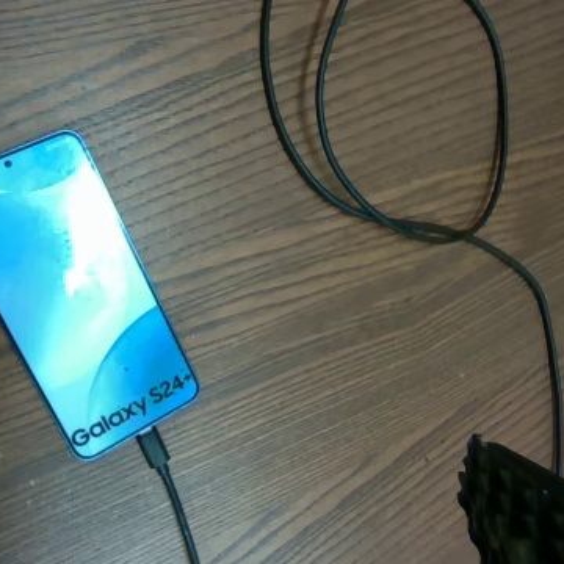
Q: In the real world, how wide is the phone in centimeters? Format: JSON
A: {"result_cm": 7.3}
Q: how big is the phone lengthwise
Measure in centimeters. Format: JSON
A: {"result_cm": 15.7}
